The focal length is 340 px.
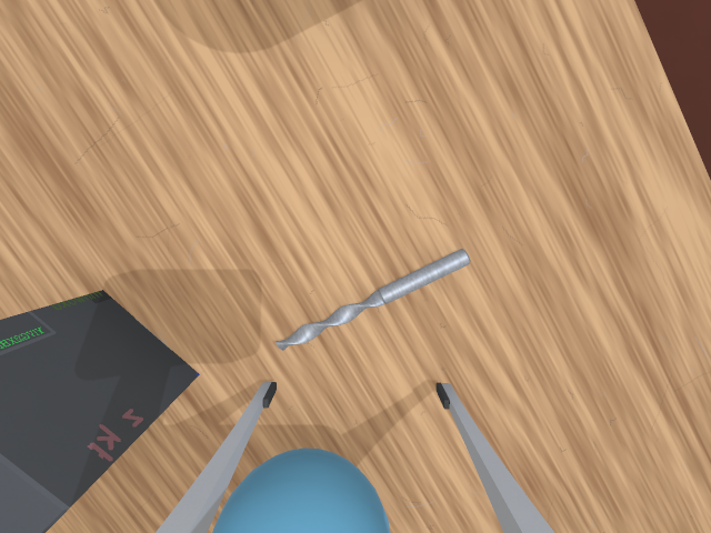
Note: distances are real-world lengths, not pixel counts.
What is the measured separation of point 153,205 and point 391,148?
4.29 inches

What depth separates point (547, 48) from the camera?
145 millimetres

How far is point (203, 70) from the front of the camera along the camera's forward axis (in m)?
0.146

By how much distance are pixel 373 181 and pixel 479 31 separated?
0.248ft

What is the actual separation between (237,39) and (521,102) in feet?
0.407

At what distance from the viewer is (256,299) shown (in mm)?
160

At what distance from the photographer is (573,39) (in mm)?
145

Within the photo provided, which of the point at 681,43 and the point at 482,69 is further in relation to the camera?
the point at 681,43

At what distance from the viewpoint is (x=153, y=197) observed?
0.502 feet

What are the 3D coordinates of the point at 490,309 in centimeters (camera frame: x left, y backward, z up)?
(-6.3, -16.1, -2.0)

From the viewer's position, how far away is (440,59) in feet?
0.478

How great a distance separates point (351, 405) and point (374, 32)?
0.168 m

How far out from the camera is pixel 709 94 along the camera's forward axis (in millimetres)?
463

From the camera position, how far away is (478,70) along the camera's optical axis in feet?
0.481

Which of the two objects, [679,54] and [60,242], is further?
[679,54]

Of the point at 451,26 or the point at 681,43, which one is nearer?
the point at 451,26

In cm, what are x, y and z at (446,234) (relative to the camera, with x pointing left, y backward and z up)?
(-4.1, -15.6, 1.4)
